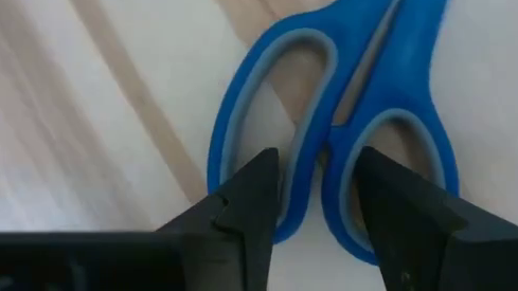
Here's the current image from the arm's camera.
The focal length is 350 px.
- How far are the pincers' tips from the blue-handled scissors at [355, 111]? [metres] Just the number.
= 0.023
